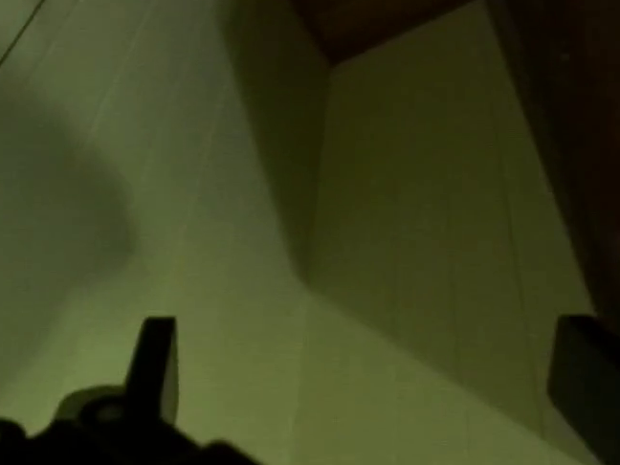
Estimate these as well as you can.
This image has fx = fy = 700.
Question: which is deeper the point at [226, 104] or the point at [417, 68]
Answer: the point at [417, 68]

Question: Verify: the point at [324, 39] has smaller depth from the camera than the point at [488, 105]. Answer yes or no.
Answer: no

Question: Where along the depth axis is the point at [546, 288], counting from the camera (inches)?
Answer: 33.2 inches

Question: Depth ordering question: the point at [530, 310] in front of the point at [353, 100] relative to the camera? Answer yes or no.
Answer: yes

